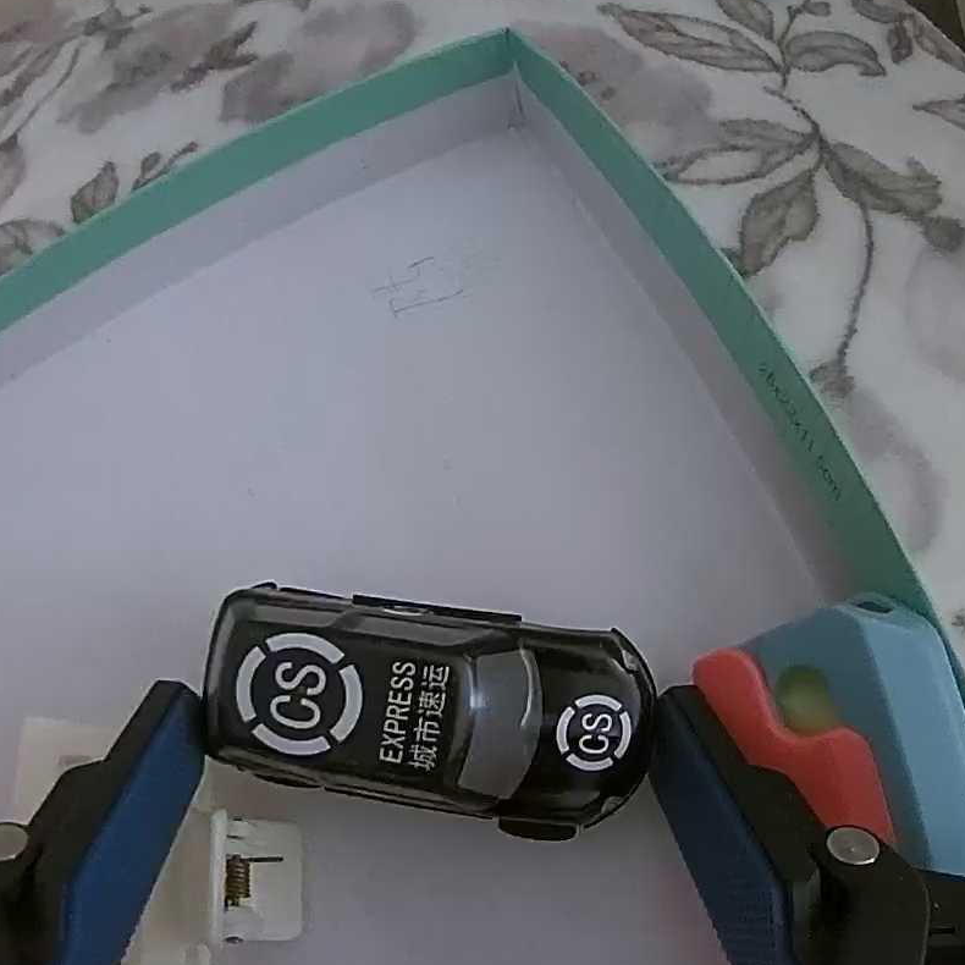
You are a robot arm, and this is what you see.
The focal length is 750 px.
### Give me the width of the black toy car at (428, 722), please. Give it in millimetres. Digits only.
30

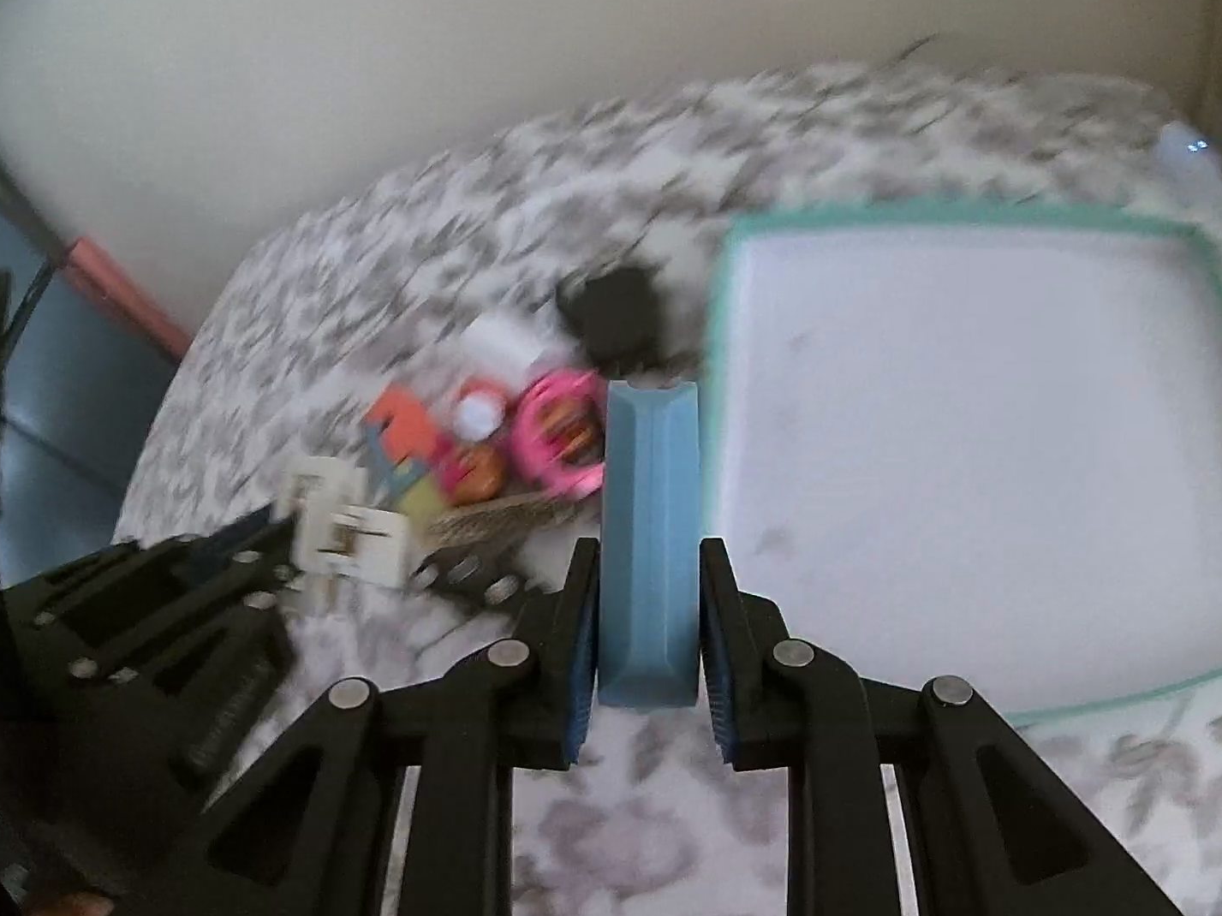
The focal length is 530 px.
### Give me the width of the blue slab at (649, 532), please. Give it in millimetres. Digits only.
18

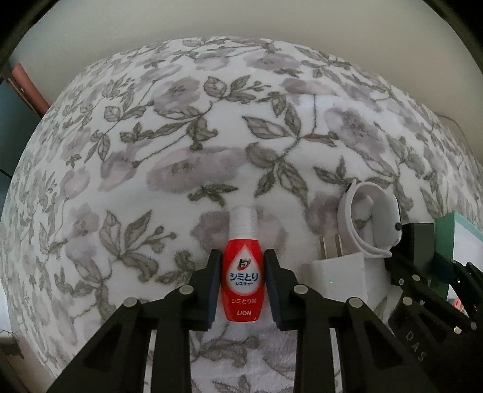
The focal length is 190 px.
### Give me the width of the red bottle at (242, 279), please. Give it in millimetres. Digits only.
24

